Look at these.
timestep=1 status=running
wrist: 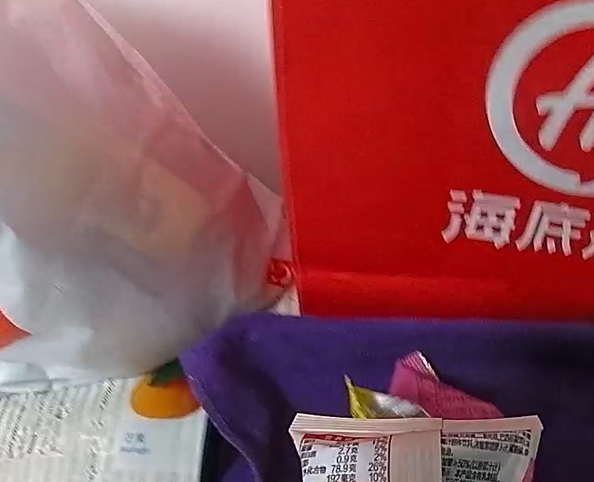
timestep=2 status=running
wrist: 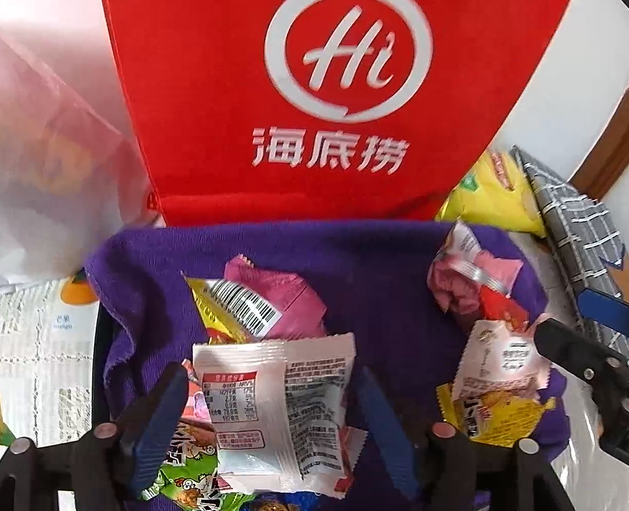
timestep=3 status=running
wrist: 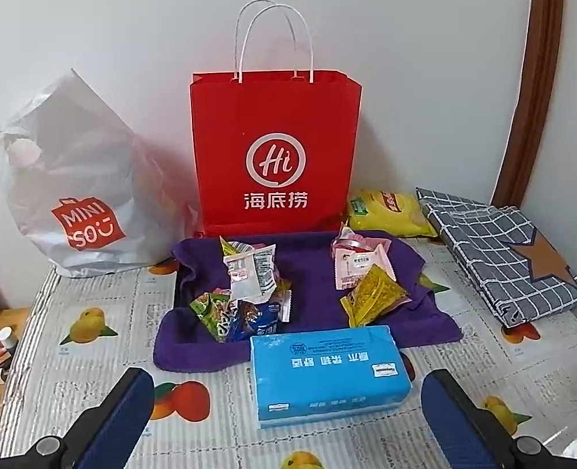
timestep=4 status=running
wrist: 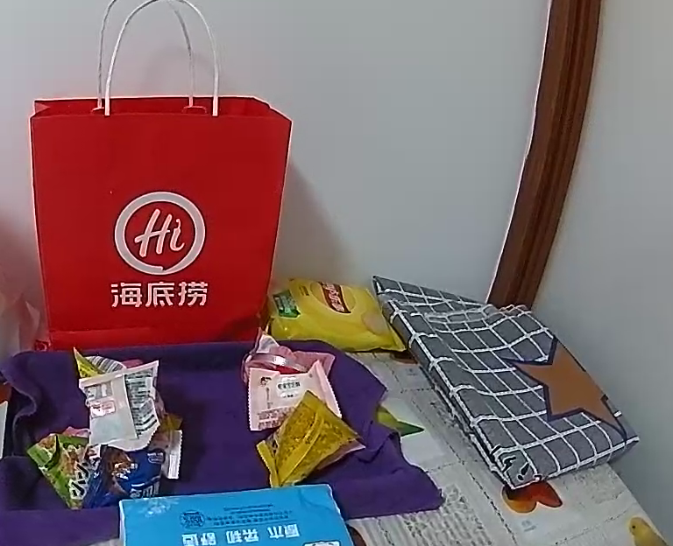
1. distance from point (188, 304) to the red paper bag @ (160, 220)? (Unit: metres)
About 0.096 m.
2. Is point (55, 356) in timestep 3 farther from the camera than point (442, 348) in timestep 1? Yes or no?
Yes.
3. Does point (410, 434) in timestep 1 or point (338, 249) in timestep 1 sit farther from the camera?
Point (338, 249) in timestep 1.
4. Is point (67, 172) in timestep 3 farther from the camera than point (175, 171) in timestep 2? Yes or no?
Yes.
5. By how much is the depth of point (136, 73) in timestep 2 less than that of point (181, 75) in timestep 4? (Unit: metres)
0.434 m.
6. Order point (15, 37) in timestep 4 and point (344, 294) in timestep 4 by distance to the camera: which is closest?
Point (15, 37) in timestep 4.
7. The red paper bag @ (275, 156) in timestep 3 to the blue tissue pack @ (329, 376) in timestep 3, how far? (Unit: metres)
About 0.305 m.
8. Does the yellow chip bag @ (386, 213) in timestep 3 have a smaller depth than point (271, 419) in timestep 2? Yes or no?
No.
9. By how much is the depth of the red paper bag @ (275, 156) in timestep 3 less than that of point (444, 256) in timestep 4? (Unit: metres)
0.330 m.
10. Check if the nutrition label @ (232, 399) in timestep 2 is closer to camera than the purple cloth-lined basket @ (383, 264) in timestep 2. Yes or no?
Yes.
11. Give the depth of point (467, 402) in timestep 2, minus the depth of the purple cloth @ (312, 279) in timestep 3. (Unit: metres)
-0.338 m.
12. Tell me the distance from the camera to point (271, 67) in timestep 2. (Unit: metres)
About 0.130 m.
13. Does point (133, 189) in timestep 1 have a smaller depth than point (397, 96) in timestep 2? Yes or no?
No.
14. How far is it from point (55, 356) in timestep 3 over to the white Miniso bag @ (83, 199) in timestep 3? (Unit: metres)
About 0.210 m.
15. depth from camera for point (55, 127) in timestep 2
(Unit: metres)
About 0.129 m.
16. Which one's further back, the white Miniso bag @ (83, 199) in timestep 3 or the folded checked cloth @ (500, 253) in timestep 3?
The folded checked cloth.
